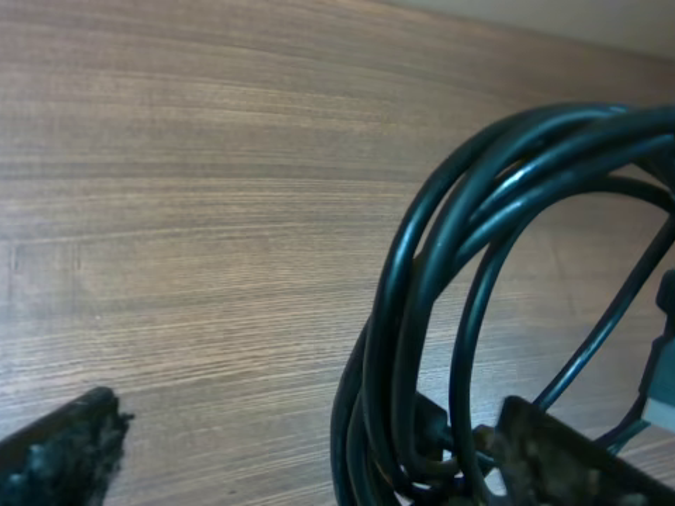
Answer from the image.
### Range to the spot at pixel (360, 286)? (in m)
about 0.374 m

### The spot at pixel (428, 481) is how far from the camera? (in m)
about 0.118 m

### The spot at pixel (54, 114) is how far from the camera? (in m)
about 0.321 m

